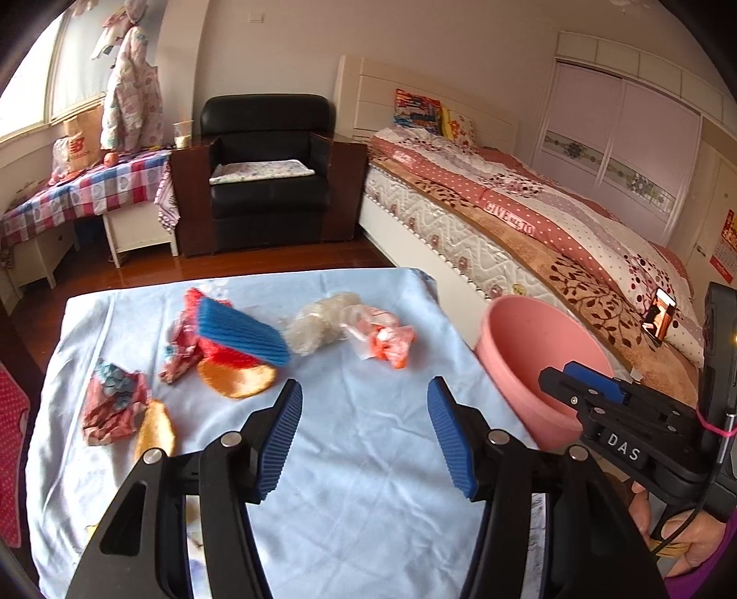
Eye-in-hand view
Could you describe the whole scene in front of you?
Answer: You are facing a table covered with a light blue cloth, with crumpled wrappers and orange-yellow scraps scattered on it and a pink bucket beside it. Behind it is a bedroom with a black armchair, a bed with patterned bedding and a side table under a plaid cloth. At the right, a person's hand holds another black gripper marked DAS.
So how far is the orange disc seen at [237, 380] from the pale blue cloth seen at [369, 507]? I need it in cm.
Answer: 15.9 cm
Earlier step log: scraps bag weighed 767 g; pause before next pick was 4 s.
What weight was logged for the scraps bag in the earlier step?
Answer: The scraps bag was logged at 767 g.
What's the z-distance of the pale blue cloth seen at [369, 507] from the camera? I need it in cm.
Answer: 17.8 cm
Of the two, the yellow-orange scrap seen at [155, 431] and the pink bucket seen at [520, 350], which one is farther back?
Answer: the pink bucket
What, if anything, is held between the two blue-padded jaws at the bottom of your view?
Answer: Nothing, they are empty
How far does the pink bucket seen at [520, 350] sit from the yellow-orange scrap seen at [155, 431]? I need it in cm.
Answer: 50.2 cm
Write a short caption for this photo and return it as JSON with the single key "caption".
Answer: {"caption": "Open gripper jaws over a cluttered blue-covered table in a bedroom"}
